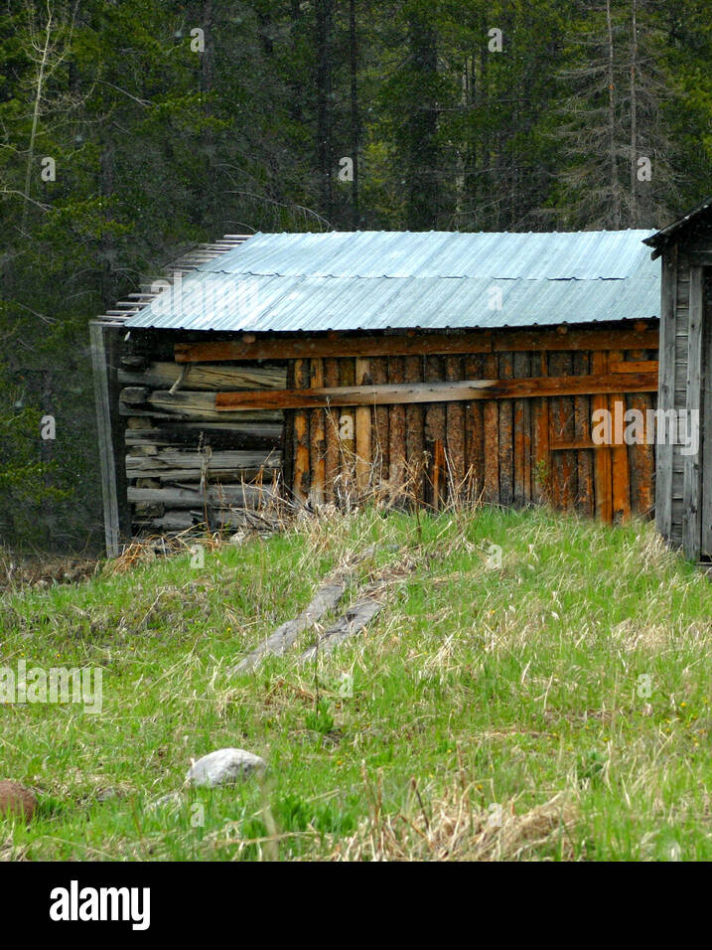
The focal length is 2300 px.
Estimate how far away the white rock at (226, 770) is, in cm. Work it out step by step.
Opposite edges: (186, 781), (265, 761)
Actual span ≈ 35.0 cm
Apparent span = √((265 - 186)² + (781 - 761)²) = 81 px
Distance = focal length · actual span / apparent span = 2300 · 35.0 / 81 = 993.8 cm
